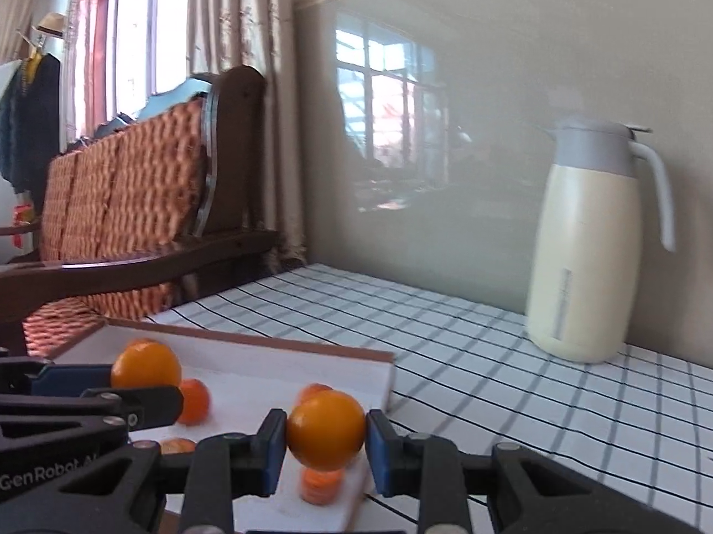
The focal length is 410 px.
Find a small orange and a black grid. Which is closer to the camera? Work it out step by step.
Small orange: at (325, 428), depth ≈ 13.0 cm
Black grid: at (469, 359), depth ≈ 43.8 cm
Depths: 13.0 < 43.8
Closer to the camera: small orange
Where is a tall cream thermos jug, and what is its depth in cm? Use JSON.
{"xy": [583, 283], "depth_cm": 38.2}
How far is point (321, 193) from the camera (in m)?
0.793
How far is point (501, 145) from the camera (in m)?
0.530
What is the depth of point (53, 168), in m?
1.575
